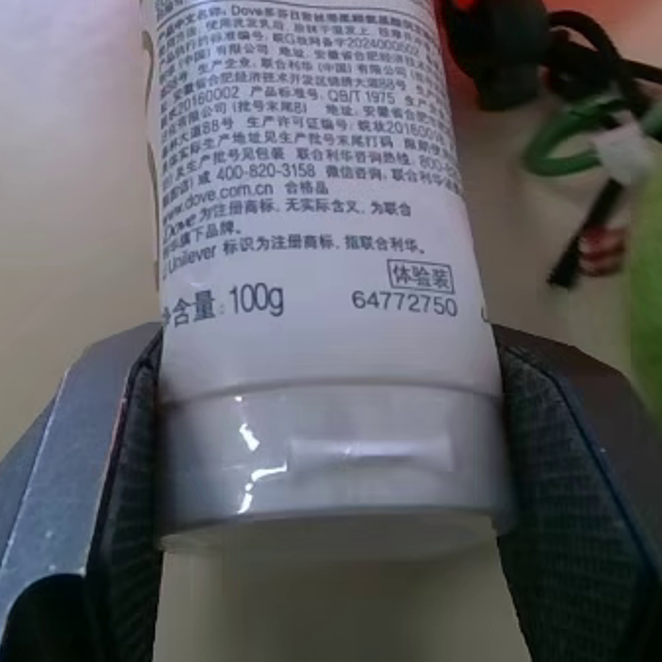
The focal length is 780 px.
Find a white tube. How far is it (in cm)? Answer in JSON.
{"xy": [334, 391], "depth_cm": 7.5}
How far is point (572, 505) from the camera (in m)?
0.07
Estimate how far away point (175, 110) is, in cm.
9.6
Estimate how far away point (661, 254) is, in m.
0.10
